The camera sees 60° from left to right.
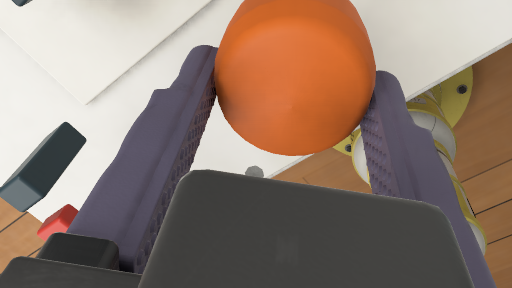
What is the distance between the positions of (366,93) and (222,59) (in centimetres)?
4.5

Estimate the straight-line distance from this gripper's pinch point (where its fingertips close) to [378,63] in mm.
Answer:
123

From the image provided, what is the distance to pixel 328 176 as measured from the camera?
4.474ft

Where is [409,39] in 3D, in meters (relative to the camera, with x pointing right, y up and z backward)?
(0.089, 0.061, -0.260)

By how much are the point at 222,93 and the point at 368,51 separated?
4.7 cm

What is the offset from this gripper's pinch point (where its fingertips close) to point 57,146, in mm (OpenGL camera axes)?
(-115, -26, -62)

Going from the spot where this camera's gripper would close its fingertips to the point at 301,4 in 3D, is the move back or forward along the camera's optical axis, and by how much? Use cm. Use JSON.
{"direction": "back", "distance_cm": 3.4}

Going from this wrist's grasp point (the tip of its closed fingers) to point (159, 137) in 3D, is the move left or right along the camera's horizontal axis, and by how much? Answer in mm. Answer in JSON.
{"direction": "left", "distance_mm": 37}

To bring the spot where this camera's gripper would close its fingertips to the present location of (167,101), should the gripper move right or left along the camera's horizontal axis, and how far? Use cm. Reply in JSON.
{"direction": "left", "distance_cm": 3.8}

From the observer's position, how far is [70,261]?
0.074 metres

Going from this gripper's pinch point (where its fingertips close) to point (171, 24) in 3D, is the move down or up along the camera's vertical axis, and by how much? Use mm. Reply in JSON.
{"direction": "up", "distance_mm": 47}

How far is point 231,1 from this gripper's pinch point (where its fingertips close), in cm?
11.2

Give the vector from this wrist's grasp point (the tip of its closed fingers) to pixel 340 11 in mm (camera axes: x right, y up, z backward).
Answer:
(12, 16, 31)

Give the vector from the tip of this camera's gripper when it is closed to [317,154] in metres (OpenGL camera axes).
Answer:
(0.169, -0.055, -1.156)

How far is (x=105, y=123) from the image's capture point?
1.031 ft

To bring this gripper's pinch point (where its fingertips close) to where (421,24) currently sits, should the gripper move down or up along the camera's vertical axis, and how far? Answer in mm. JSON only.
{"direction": "up", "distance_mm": 44}

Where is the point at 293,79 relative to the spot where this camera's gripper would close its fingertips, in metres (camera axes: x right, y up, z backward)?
(-0.002, -0.005, 0.035)

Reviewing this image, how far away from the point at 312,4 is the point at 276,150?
48 mm

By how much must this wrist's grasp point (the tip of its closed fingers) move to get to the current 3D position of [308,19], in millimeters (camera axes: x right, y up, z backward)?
(2, 11, 39)

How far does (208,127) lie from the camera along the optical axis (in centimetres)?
30.8
